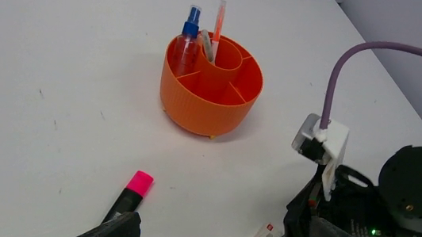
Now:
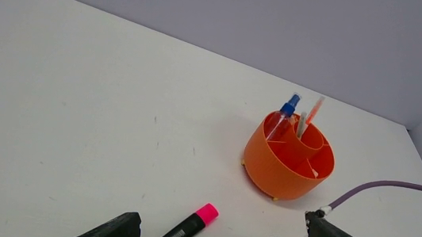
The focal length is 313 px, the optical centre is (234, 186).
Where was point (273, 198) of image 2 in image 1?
[209, 137]
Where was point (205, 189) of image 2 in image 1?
[130, 155]
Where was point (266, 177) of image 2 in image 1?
[192, 118]
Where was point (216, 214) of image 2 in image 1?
[151, 179]
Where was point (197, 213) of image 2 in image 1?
[128, 187]
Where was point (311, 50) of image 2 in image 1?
out of view
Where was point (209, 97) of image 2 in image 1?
[99, 40]
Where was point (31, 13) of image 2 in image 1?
out of view
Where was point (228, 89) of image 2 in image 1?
[120, 23]
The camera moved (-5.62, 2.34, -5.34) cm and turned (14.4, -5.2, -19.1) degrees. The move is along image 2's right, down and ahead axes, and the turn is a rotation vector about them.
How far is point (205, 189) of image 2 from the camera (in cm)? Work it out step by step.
In image 1: (130, 155)
Lens distortion: small
With the camera's turn undone = (130, 155) rotated by (-14.4, 5.2, 19.1) degrees = (163, 206)
Disparity in x = 163 − 205 = -42 px
Pixels from centre = 163 − 234 = -71 px
Depth = (focal length × move right − pixels from centre × move ahead) ÷ disparity = (313 × (-5.62) − (-71) × (-5.34)) ÷ (-42) = (-1759.06 − 379.14) ÷ (-42) = -2138.2 ÷ (-42) = 50.9 cm
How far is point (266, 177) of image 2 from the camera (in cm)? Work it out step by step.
In image 1: (192, 118)
Lens distortion: small
With the camera's turn undone = (192, 118) rotated by (-14.4, 5.2, 19.1) degrees = (232, 192)
Disparity in x = 232 − 266 = -34 px
Pixels from centre = 232 − 234 = -2 px
Depth = (focal length × move right − pixels from centre × move ahead) ÷ disparity = (313 × (-5.62) − (-2) × (-5.34)) ÷ (-34) = (-1759.06 − 10.68) ÷ (-34) = -1769.74 ÷ (-34) = 52.1 cm
